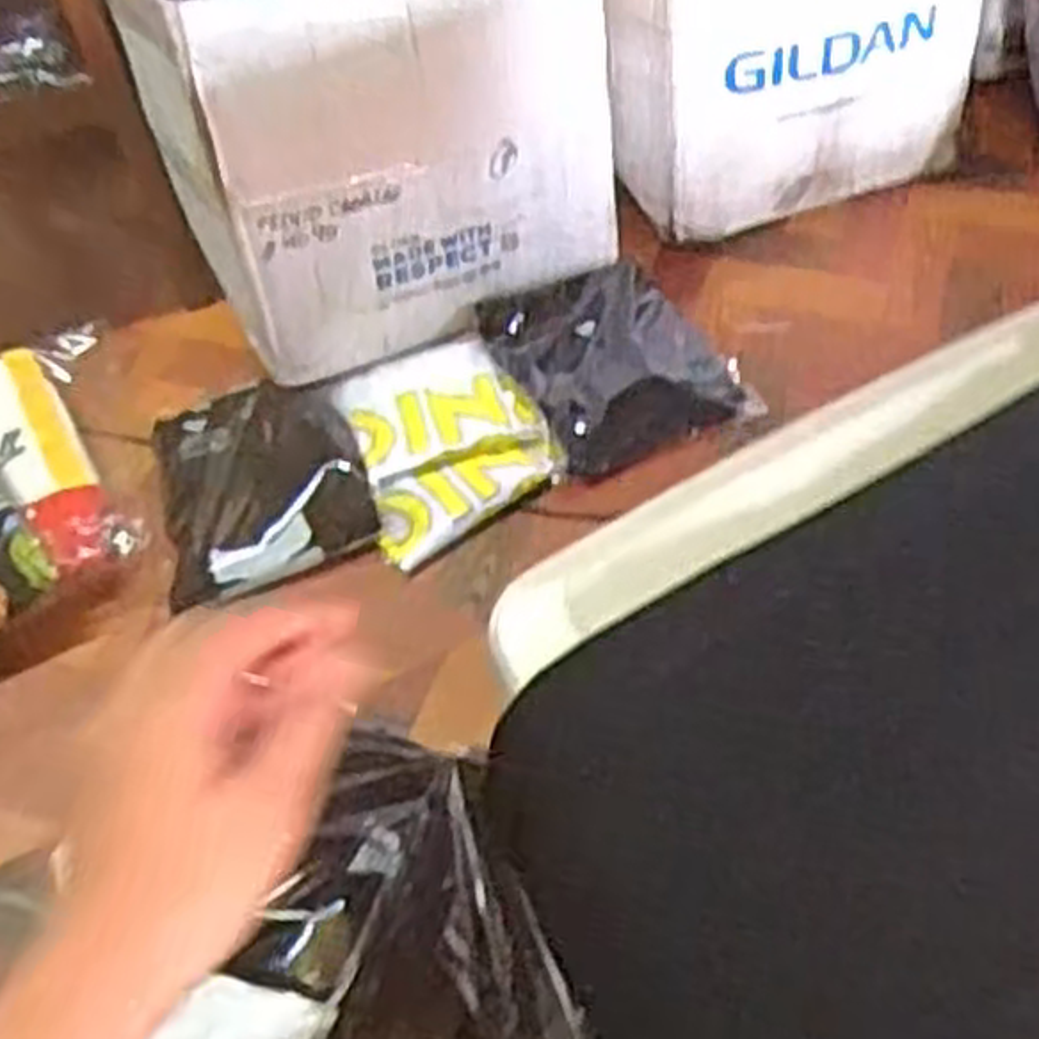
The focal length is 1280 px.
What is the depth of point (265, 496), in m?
1.321
